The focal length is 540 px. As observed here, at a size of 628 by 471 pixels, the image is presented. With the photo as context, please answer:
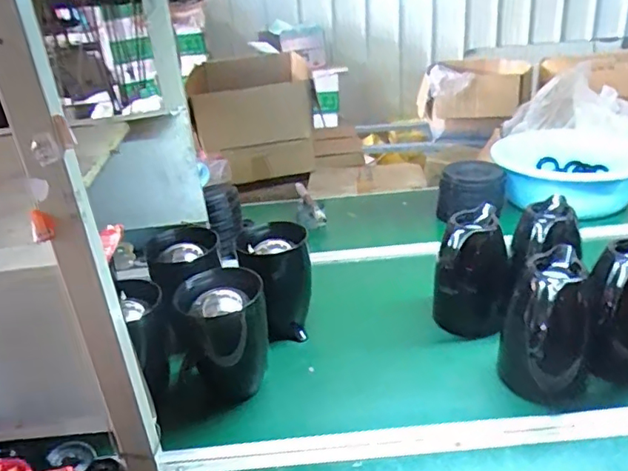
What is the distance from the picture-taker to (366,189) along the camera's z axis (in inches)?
73.43

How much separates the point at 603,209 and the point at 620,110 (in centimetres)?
97.7

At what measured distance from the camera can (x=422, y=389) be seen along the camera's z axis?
91.4 centimetres

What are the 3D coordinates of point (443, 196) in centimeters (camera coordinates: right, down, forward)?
(32.4, -9.7, 134.3)

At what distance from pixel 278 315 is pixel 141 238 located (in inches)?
15.47

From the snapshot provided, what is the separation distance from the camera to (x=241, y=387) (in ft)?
2.843

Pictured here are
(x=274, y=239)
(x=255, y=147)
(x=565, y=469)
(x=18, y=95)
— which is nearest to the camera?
(x=18, y=95)

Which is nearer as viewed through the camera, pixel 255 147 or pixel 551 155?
pixel 551 155

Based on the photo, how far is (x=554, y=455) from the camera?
713 millimetres

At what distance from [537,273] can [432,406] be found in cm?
27.7

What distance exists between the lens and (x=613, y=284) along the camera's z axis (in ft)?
2.475

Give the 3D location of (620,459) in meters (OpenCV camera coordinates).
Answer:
(0.400, 0.292, 0.703)

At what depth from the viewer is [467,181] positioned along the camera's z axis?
1.322 metres

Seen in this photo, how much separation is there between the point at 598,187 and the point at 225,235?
0.892 meters

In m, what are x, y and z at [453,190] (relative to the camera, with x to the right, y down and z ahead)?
(0.343, -0.110, 1.326)

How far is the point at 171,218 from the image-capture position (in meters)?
1.160

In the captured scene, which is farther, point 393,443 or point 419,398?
point 419,398

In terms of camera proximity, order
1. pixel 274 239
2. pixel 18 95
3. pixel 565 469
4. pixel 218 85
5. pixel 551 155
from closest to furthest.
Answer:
pixel 18 95, pixel 565 469, pixel 274 239, pixel 551 155, pixel 218 85

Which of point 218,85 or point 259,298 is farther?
point 218,85

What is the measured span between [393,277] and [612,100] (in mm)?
1484

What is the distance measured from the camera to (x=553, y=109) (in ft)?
6.846

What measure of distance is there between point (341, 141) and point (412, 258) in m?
1.200

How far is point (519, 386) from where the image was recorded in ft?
2.713
